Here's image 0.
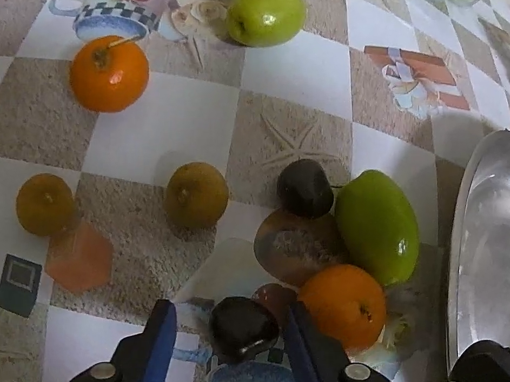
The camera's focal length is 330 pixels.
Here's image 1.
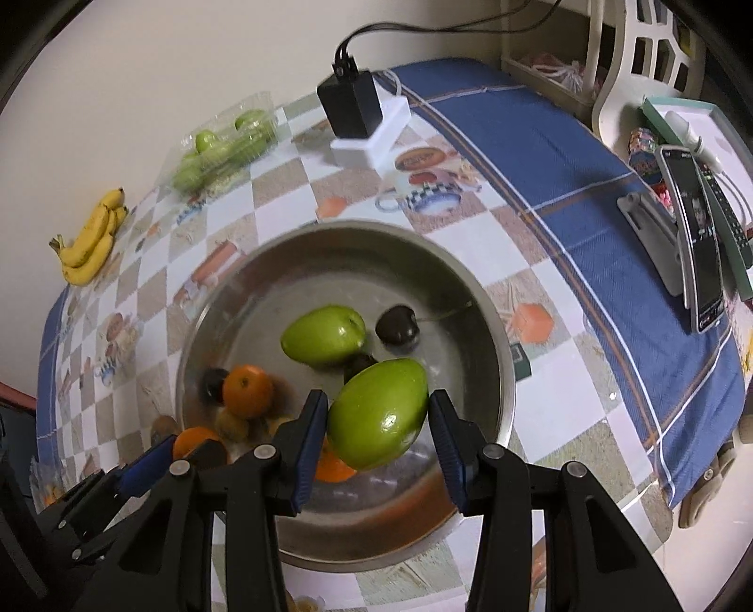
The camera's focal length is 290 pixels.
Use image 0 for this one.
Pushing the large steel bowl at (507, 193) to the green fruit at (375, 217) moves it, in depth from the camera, closer
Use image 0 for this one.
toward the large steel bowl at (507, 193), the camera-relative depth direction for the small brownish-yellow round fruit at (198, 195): farther
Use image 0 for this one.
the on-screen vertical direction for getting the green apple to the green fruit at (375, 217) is down
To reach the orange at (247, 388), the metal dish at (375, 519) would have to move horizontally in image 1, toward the left.
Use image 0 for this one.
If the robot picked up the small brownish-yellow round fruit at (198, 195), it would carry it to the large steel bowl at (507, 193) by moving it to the right in the frame.
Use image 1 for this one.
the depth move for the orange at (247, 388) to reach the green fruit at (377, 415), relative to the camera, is closer
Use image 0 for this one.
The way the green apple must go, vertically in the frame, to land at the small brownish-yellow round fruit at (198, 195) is down.
